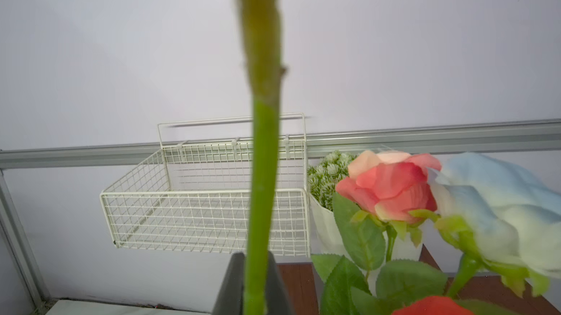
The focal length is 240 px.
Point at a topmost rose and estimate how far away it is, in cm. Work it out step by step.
Pixel: (387, 185)
Endpoints: (383, 220), (391, 151)
Size in the image = sqrt((391 - 383)^2 + (220 - 151)^2) = 69 px
True size ≈ 5.1 cm
Distance from the camera = focal length * true size / size in the image = 240 * 5.1 / 69 = 17.7 cm
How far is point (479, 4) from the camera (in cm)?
31.7
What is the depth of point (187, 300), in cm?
57.1
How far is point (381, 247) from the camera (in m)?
0.191
